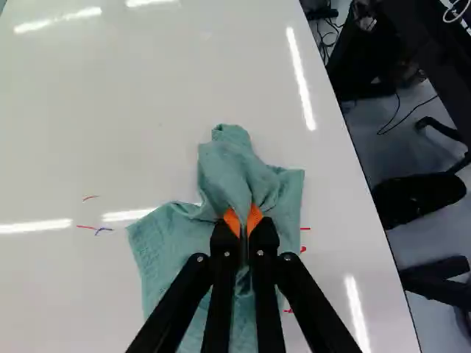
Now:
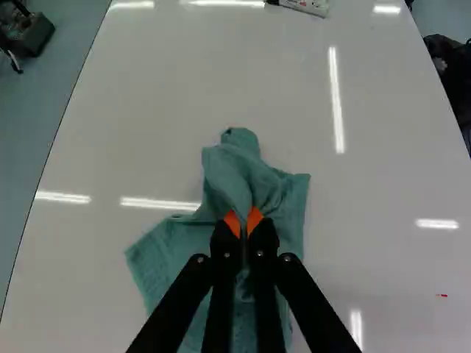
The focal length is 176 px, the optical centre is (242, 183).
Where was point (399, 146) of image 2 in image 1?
[265, 99]
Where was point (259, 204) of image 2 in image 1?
moved
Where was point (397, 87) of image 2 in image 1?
[265, 43]
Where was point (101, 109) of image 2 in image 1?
out of view
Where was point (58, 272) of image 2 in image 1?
out of view
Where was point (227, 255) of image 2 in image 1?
on the gripper
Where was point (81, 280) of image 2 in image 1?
out of view
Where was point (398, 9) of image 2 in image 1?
out of view
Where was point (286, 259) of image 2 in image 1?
on the gripper
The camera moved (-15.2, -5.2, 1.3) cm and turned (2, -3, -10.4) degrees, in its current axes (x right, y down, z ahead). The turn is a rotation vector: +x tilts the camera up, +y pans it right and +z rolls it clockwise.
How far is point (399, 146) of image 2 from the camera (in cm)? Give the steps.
In image 1: (265, 99)
Lens distortion: small
Without the rotation = (265, 99) rotated by (-2, 3, 10.4) degrees = (288, 112)
Parallax in x = 288 - 399 = -111 px
Pixels from centre = 288 - 242 = 46 px
Depth = (focal length · move right - pixels from centre · move ahead) / parallax = (176 · (-15.2) - 46 · 1.3) / (-111) = (-2675.2 - 59.8) / (-111) = -2735 / (-111) = 24.6 cm
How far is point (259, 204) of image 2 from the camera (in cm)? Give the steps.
In image 1: it moved, so can't triangulate
Depth ≈ 18.8 cm
